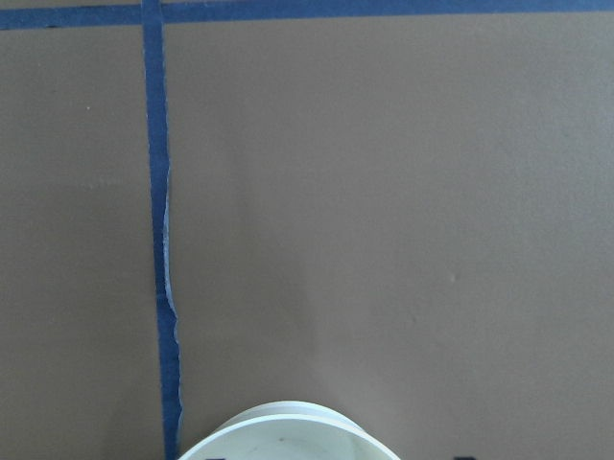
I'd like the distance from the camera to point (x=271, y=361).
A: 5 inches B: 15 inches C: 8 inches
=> C
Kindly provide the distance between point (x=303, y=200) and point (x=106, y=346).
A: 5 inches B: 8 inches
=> A
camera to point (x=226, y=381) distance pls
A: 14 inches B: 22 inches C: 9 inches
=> C
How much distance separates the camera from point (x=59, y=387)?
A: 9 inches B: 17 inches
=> A
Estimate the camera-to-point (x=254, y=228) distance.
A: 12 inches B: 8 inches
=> B
